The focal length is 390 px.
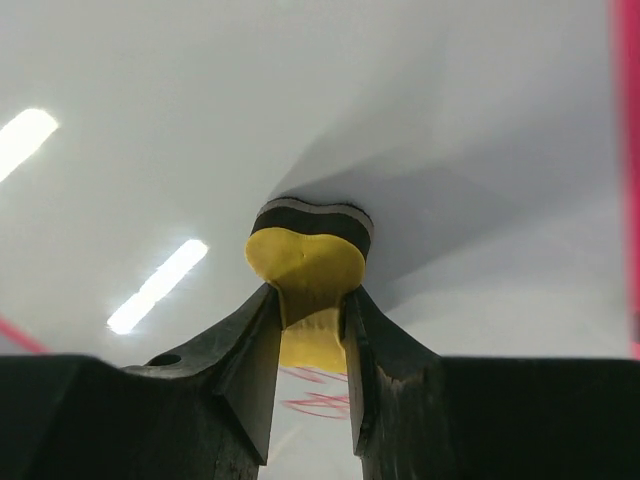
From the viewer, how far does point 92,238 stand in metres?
0.188

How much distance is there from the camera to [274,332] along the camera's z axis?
11.7 centimetres

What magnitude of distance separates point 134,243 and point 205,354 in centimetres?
13.0

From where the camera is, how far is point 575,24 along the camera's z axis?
0.108 m

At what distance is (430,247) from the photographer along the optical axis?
16.2 cm

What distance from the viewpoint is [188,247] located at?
7.18 inches

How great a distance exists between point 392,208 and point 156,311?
14.2cm

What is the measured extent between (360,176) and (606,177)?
0.274 ft

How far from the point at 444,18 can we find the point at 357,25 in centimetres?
2.6

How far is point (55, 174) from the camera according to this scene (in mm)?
169

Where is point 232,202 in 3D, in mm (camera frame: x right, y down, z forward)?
(-40, -15, 164)

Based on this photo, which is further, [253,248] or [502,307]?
[502,307]

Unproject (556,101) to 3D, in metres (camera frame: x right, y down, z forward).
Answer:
(0.071, -0.042, 0.120)

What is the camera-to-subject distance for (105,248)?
0.625 feet

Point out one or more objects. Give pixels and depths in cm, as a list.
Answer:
- yellow eraser (305, 262): 11.5 cm

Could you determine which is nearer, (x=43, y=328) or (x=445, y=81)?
(x=445, y=81)

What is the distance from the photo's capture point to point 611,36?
0.350ft

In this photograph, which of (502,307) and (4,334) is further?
(4,334)
